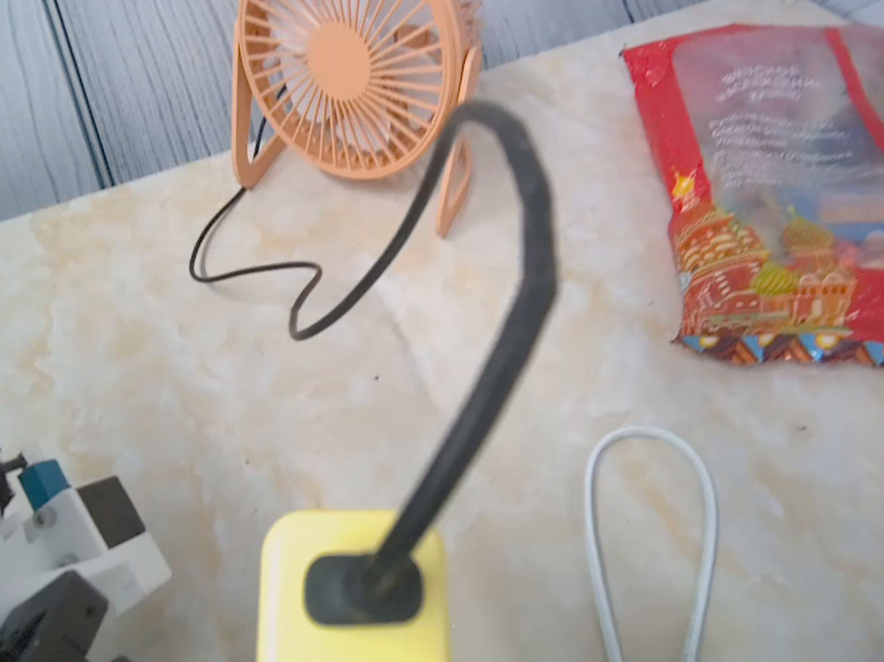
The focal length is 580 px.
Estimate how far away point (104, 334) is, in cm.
31.7
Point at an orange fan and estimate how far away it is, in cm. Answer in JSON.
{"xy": [355, 47], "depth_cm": 30.9}
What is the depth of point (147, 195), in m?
0.38
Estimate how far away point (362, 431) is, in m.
0.27
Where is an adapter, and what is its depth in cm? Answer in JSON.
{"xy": [350, 661], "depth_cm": 7.2}
